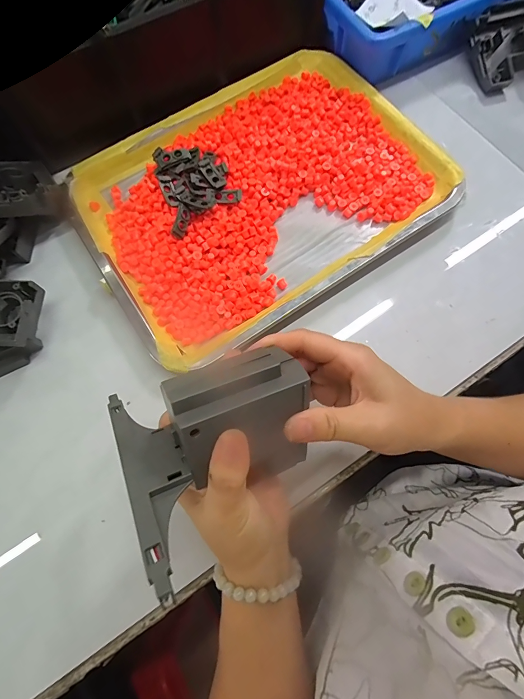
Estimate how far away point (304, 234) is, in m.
0.344
